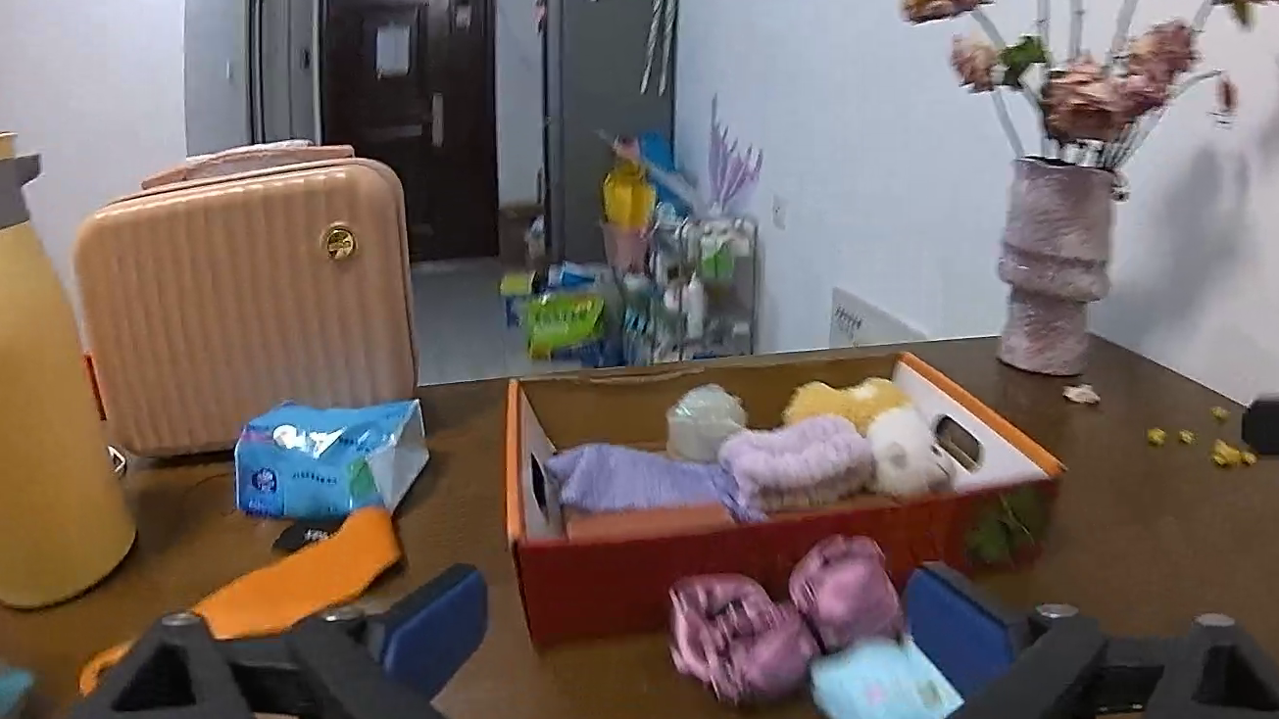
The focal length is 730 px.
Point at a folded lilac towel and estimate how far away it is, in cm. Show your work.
Position in the image: (792, 463)
Opposite edges: (734, 479), (872, 448)
Span in pixels = √((872 - 734)² + (479 - 448)²) = 141 px
Physical span ≈ 10.0 cm
Depth = focal length × physical span / span in pixels = 730 × 10.0 / 141 = 51.8 cm
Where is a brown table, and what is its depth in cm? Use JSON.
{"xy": [1193, 574], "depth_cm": 40.8}
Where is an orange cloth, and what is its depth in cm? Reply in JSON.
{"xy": [313, 581], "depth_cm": 39.7}
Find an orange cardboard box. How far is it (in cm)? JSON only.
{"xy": [753, 552], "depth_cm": 36.8}
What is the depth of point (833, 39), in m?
1.606
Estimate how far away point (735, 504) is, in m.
0.470
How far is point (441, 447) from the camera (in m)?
0.586
